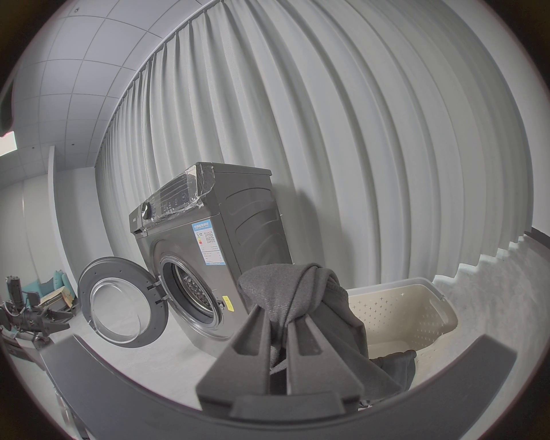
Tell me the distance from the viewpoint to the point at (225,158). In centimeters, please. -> Its depth is about 88.6 centimeters.
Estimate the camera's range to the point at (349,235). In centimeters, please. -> About 79.0 centimeters from the camera.
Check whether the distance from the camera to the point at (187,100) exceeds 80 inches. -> no
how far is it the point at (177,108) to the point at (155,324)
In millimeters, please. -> Roughly 1458 millimeters in a straight line.
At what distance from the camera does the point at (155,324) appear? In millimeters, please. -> Maybe 492 millimeters.
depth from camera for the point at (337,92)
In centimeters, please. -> Its depth is about 56.0 centimeters.
